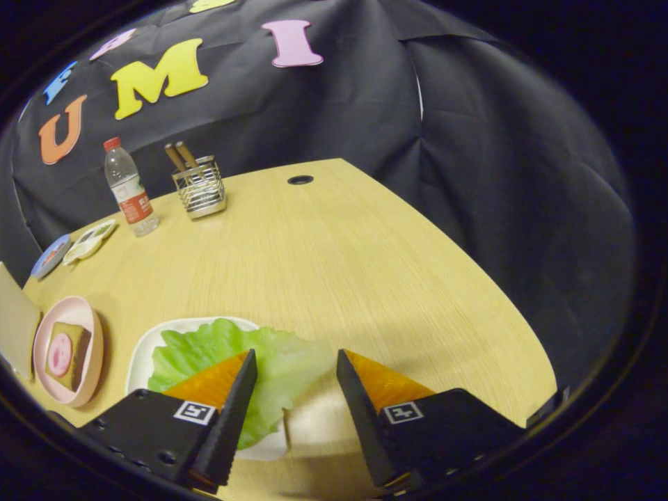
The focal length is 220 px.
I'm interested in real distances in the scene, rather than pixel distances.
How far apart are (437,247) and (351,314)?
0.513 feet

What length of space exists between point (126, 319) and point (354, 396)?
269 millimetres

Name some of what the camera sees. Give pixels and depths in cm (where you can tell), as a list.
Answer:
- wooden table (340, 265): 24.7 cm
- bread slice (78, 351)
- white tray (145, 348): 12.9 cm
- green lettuce leaf (202, 344)
- water bottle (130, 188)
- pink plate (94, 327)

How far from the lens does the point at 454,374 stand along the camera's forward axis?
0.449 ft

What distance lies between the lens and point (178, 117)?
454 millimetres

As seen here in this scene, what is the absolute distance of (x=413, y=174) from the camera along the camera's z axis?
0.79 m

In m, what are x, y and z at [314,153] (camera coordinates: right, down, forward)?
(-0.056, -0.384, 0.705)

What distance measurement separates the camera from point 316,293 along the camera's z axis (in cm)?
21.5

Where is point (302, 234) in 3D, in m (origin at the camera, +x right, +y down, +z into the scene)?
(-0.042, -0.024, 0.295)

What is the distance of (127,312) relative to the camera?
0.577ft

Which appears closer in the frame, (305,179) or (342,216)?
(342,216)

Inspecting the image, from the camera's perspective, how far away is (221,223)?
0.33 m

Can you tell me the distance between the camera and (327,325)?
0.608ft

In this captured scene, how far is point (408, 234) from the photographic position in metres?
0.29

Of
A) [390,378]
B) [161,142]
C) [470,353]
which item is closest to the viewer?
[390,378]

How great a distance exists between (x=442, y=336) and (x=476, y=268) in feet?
0.39

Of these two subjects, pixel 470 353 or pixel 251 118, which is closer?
pixel 470 353

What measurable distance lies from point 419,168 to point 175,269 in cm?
84.5
